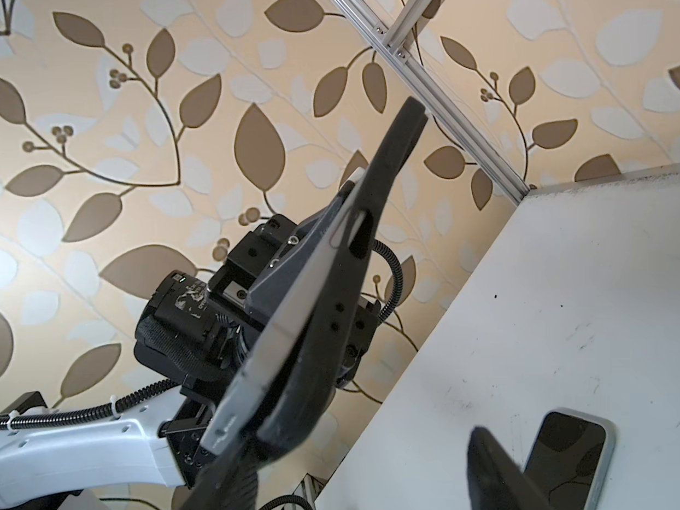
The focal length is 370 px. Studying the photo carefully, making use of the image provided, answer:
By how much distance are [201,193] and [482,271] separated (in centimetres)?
56.1

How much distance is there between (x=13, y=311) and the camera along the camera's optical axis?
0.66m

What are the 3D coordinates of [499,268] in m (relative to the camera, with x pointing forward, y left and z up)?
(0.678, -0.305, -0.022)

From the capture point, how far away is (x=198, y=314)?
274mm

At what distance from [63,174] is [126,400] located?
503mm

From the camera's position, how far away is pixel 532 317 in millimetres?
526

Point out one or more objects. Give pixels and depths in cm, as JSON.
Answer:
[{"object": "bare phone", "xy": [569, 466], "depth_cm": 34.9}]

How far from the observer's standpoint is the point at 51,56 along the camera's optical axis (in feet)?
2.13

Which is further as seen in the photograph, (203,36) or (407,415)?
(203,36)

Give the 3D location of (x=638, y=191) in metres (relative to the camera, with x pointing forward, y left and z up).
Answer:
(0.510, -0.441, 0.089)

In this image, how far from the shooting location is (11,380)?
2.160 feet

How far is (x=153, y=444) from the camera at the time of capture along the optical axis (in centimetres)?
30.1

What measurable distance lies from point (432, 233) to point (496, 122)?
250 mm

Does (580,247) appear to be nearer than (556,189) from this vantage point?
Yes

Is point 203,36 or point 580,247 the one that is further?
point 203,36

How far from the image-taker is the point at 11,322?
657mm

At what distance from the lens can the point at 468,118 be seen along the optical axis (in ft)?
2.54

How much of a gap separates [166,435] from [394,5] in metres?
0.73
